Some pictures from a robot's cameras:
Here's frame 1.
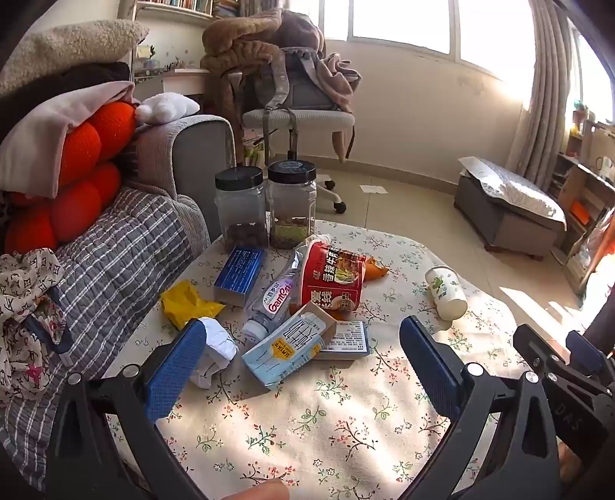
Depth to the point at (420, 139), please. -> From the lens, the point at (420, 139) is about 1423 mm away.
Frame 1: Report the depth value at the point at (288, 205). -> The photo places the point at (288, 205) at a depth of 441 mm.
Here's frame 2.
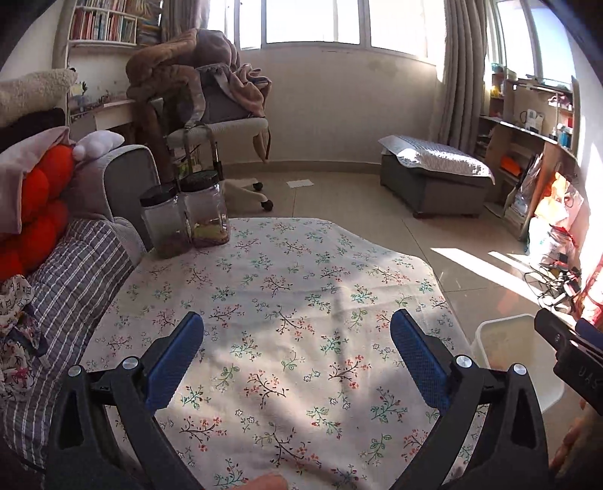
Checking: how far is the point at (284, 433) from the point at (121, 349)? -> The point at (284, 433) and the point at (121, 349) are 293 mm apart.
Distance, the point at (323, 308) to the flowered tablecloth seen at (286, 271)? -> The real-world distance between the point at (323, 308) and the flowered tablecloth seen at (286, 271) is approximately 112 mm.
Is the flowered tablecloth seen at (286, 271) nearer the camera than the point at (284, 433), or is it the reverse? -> Between the flowered tablecloth seen at (286, 271) and the point at (284, 433), the one more in the foreground is the point at (284, 433).
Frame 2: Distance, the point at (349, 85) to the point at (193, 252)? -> Measured in 3D, the distance from the point at (349, 85) to the point at (193, 252) is 1652 mm.
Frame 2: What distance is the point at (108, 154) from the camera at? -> From where the picture was taken, the point at (108, 154) is about 386 mm away.
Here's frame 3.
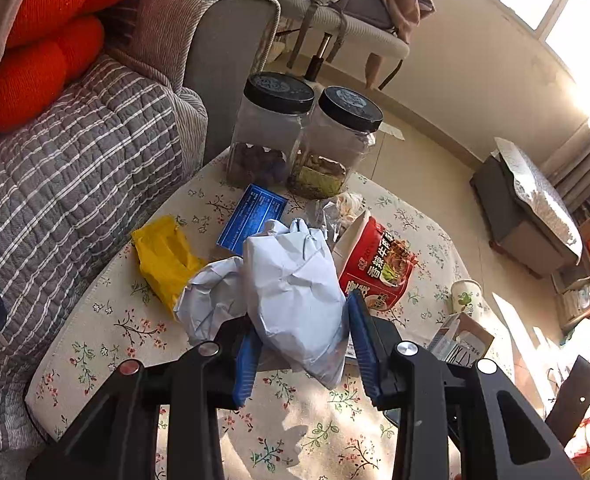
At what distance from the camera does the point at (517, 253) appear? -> The camera depth at the point at (517, 253) is 993 mm.
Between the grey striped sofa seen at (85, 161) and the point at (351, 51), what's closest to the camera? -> Looking at the grey striped sofa seen at (85, 161) and the point at (351, 51), the camera sits closer to the grey striped sofa seen at (85, 161).
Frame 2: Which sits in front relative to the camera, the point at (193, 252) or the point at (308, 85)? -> Of the two, the point at (193, 252) and the point at (308, 85), the one nearest the camera is the point at (193, 252).
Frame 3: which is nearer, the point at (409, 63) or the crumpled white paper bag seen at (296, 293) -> Comparing the point at (409, 63) and the crumpled white paper bag seen at (296, 293), the smaller distance from the camera belongs to the crumpled white paper bag seen at (296, 293).
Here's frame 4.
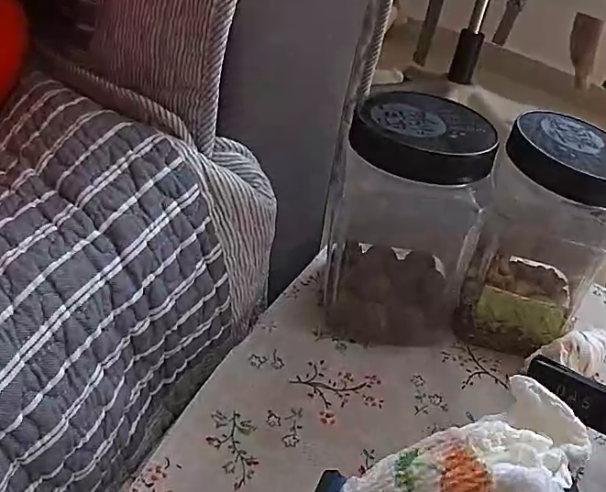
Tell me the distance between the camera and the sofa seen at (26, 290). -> In camera coordinates, the sofa seen at (26, 290) has a depth of 251 mm.
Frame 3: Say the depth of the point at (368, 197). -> Seen from the camera, the point at (368, 197) lies at a depth of 473 mm.
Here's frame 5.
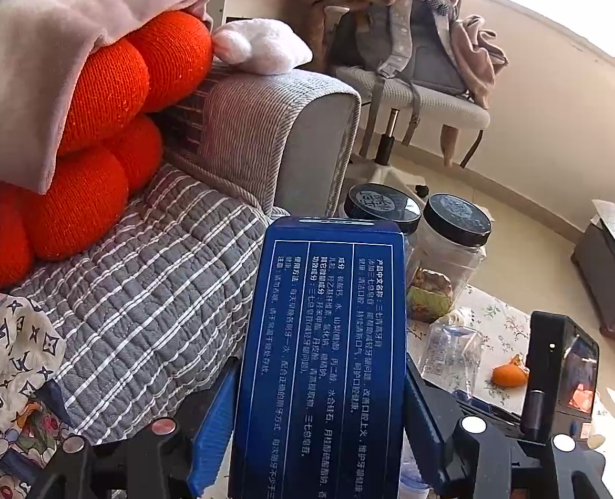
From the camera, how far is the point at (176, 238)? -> In camera coordinates, the point at (176, 238) has a depth of 304 mm.
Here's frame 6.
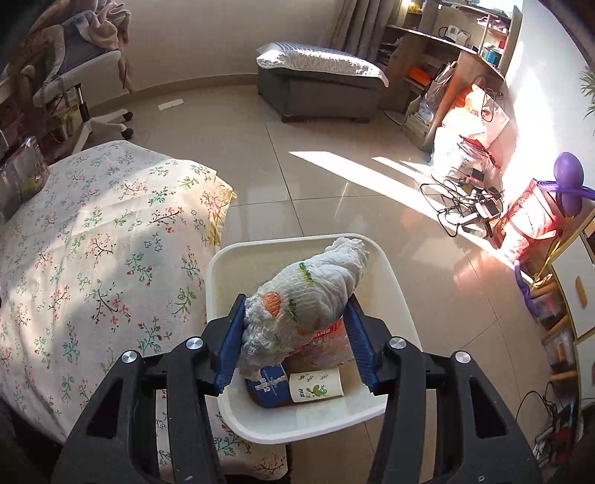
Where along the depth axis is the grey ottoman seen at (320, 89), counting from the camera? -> The camera depth at the grey ottoman seen at (320, 89) is 915 mm.
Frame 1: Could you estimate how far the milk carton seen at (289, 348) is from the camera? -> The camera's distance to the milk carton seen at (289, 348) comes out to 264 mm.
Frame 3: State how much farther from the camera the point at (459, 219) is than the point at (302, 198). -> Compared with the point at (302, 198), the point at (459, 219) is farther from the lens by 643 mm.
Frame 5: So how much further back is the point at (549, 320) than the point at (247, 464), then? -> Measured from the camera, the point at (549, 320) sits behind the point at (247, 464) by 66 mm.
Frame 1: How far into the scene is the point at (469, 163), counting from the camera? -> The estimated depth of the point at (469, 163) from the camera is 1120 mm.
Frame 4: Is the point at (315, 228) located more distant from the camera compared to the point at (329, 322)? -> yes
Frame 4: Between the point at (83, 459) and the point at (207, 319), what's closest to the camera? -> Between the point at (83, 459) and the point at (207, 319), the lens is nearest to the point at (83, 459).
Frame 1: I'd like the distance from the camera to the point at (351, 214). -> The camera is separated from the point at (351, 214) by 1181 mm.
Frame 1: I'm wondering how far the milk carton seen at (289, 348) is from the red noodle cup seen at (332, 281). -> Taking depth into account, the red noodle cup seen at (332, 281) and the milk carton seen at (289, 348) are 108 mm apart.
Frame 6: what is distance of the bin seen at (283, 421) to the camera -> The camera's distance to the bin seen at (283, 421) comes out to 262 mm.
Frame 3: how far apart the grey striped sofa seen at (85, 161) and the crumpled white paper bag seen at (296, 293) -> The real-world distance between the grey striped sofa seen at (85, 161) and the crumpled white paper bag seen at (296, 293) is approximately 251 mm.
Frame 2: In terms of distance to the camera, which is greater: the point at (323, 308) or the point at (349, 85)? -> Looking at the point at (323, 308) and the point at (349, 85), the one further back is the point at (349, 85).
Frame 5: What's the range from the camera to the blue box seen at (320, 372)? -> The depth of the blue box seen at (320, 372) is 100 mm.
